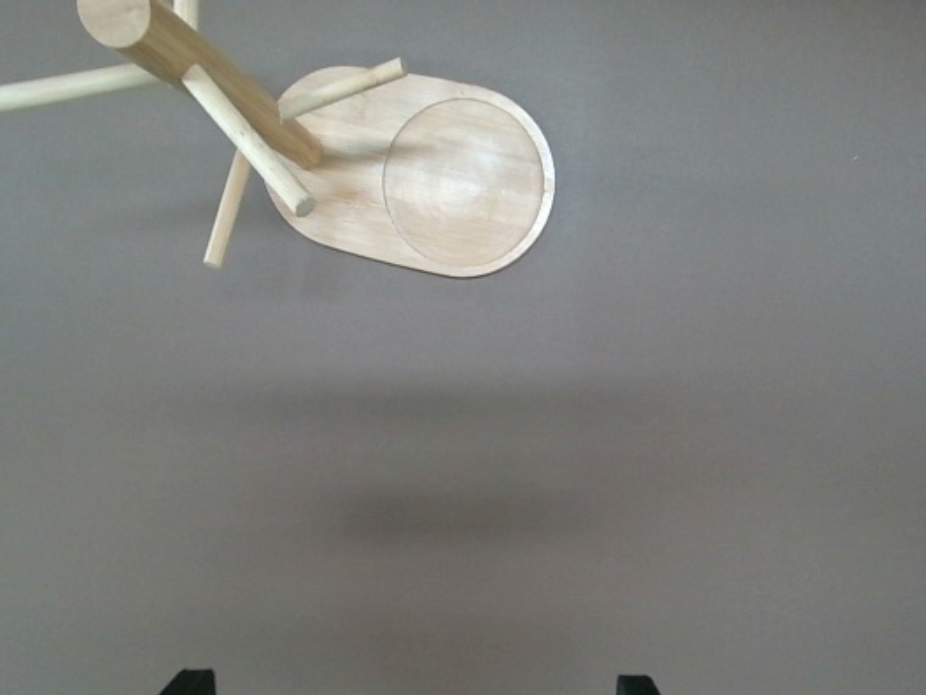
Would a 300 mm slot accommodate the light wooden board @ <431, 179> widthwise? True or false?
True.
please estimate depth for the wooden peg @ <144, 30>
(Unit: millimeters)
223
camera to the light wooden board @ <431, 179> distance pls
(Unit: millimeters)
503
